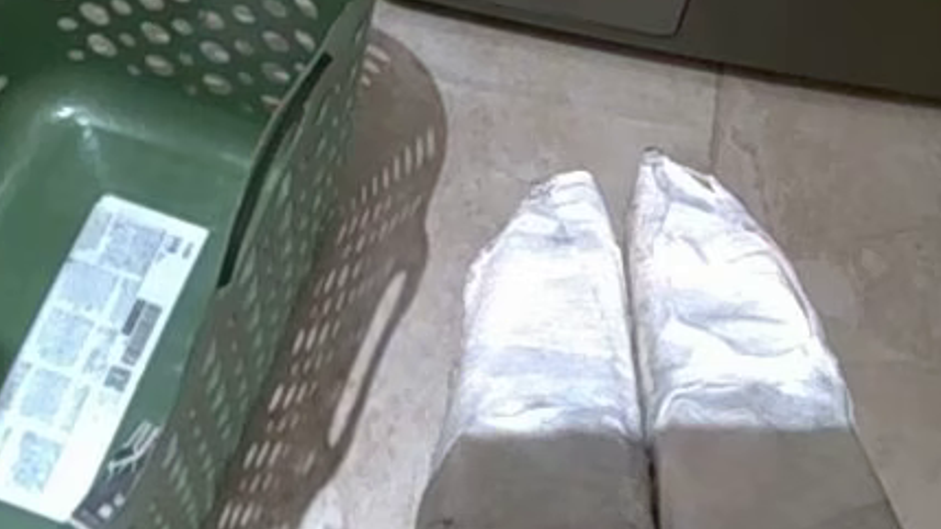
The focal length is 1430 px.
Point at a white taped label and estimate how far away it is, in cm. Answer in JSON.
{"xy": [82, 361], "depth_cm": 83.6}
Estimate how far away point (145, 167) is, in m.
0.885
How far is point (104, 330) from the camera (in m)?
0.845
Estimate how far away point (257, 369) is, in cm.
71.1
